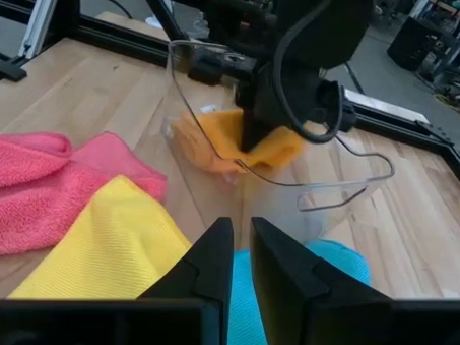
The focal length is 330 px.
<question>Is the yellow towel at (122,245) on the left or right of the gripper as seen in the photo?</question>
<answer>Left, I think.</answer>
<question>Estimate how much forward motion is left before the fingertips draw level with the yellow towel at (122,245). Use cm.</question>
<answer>It's 10.7 cm.</answer>
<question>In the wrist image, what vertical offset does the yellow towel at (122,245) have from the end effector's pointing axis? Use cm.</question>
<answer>Moving 7.5 cm down aligns it.</answer>
